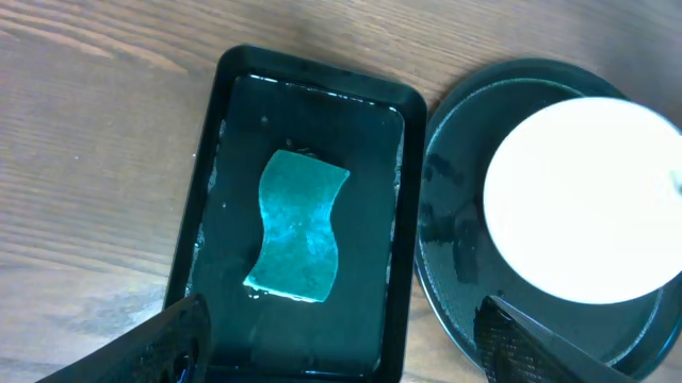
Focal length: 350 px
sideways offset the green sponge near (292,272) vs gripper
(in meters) left: 0.040 m
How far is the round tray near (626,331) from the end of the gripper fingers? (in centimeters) 43.7 cm
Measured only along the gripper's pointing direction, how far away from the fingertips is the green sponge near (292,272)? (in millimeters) 150 mm
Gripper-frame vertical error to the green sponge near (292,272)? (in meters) down: 0.108 m
